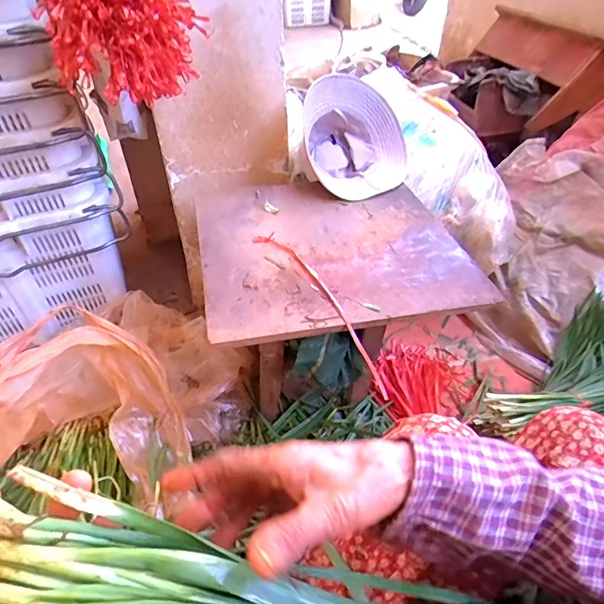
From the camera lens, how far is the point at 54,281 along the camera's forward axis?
41.05 inches

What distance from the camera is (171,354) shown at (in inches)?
40.16

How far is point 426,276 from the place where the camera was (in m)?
0.72

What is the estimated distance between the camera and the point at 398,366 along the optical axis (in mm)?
1019

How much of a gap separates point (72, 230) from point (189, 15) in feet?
1.66

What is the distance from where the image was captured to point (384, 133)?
112.8 centimetres

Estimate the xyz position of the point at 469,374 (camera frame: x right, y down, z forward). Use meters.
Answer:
(0.406, 0.174, 1.076)

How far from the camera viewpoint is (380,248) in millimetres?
791

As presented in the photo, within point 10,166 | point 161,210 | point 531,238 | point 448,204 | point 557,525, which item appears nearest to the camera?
point 557,525

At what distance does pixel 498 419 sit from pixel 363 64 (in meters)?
1.63

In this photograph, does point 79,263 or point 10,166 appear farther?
point 79,263

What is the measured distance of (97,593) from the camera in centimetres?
21.3

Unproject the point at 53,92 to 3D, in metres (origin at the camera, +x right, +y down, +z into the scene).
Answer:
(-0.439, -0.371, 0.787)

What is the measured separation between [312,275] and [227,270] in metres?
0.14

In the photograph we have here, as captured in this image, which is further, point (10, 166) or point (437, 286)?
point (10, 166)

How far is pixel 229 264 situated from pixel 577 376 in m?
0.78

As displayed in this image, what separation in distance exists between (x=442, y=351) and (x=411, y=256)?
0.43 metres

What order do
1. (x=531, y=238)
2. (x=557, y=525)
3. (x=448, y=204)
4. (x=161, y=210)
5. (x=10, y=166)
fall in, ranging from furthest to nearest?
(x=161, y=210)
(x=531, y=238)
(x=448, y=204)
(x=10, y=166)
(x=557, y=525)

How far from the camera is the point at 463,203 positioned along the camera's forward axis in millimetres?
1097

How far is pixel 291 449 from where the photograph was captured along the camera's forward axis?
286 millimetres

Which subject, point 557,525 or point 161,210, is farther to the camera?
point 161,210

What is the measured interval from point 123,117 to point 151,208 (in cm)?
53.6

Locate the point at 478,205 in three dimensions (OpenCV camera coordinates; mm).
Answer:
(437, -239, 1103)
